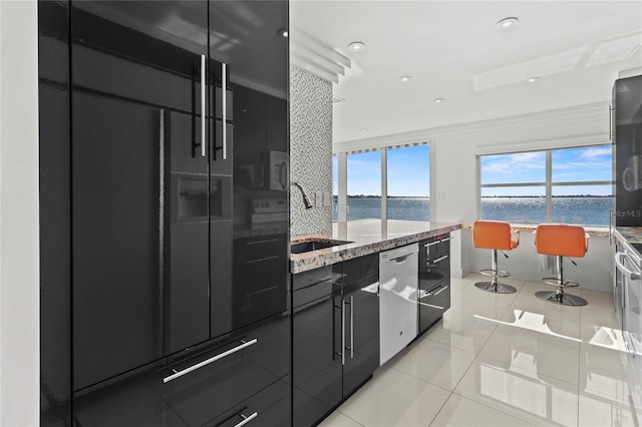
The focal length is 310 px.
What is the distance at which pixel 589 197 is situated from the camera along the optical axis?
4.61 metres

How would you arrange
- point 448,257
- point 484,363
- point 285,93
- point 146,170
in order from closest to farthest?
point 146,170, point 285,93, point 484,363, point 448,257

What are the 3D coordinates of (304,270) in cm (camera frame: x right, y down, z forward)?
(-8, 27, 148)

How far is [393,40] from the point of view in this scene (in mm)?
2465

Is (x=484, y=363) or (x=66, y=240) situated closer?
(x=66, y=240)

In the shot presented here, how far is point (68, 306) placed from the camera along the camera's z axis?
0.81m

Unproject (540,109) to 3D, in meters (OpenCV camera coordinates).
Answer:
(3.10, -1.47, 4.42)

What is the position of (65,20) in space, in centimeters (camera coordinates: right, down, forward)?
(-64, -49, 79)

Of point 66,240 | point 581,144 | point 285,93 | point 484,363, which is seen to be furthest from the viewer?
point 581,144

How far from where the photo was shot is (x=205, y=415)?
3.69ft

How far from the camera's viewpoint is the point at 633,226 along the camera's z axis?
9.93 ft

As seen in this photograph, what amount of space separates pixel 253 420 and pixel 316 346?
433 mm

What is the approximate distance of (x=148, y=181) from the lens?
3.13 ft

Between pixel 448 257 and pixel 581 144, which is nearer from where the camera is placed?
pixel 448 257

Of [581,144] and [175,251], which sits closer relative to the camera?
[175,251]

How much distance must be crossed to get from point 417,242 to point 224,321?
1727 mm

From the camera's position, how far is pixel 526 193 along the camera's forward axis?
16.4ft

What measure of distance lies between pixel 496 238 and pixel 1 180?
4.55 metres

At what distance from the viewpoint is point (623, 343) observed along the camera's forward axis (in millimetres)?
2629

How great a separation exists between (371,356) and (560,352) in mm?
1693

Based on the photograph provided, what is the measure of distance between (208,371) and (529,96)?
449 centimetres

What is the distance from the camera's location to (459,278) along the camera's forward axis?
4.90 m

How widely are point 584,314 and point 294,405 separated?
3.51 m
